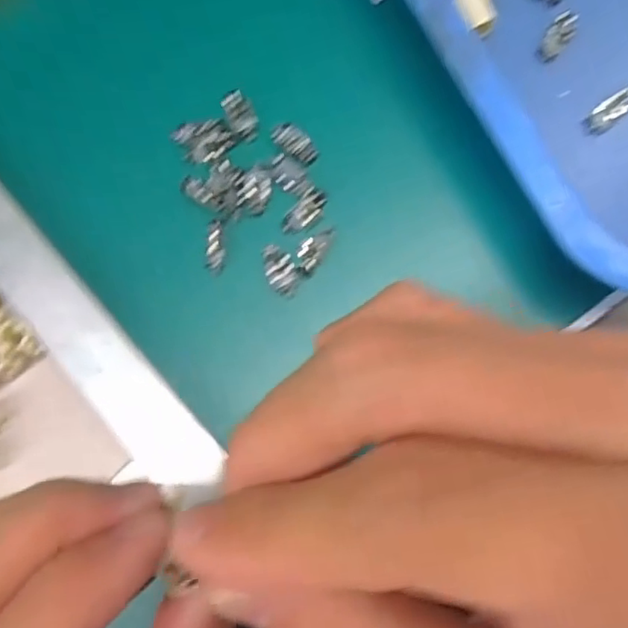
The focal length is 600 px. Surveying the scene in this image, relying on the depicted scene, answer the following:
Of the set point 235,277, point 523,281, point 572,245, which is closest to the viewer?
point 572,245

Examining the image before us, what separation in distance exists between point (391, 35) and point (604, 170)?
0.130m

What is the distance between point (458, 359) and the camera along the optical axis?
0.092 m

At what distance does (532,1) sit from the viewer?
1.000 feet

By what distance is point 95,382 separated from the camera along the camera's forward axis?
26.0 cm

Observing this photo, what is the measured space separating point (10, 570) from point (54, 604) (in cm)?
1.1

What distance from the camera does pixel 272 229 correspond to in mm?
292

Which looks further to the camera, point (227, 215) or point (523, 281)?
point (523, 281)

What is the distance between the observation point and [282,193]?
0.965 ft

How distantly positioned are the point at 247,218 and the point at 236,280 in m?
0.031

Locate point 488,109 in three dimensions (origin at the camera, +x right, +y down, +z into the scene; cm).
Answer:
(7.7, -9.0, 26.3)

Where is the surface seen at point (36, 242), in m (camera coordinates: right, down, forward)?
(-0.127, -0.033, 0.273)

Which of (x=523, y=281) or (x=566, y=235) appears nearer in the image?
(x=566, y=235)

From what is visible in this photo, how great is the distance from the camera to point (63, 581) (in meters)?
0.103

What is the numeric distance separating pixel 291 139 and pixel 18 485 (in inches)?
8.29

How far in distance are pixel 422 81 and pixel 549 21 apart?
6.8 centimetres

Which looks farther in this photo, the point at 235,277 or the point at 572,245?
the point at 235,277

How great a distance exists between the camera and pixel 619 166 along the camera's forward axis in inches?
11.62

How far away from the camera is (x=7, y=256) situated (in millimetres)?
270

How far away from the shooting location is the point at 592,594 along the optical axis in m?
0.077

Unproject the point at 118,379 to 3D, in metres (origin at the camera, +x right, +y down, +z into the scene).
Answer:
(-0.086, 0.029, 0.263)

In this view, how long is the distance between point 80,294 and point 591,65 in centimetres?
27.4

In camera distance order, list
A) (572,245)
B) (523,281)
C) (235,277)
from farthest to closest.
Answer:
(523,281) > (235,277) > (572,245)
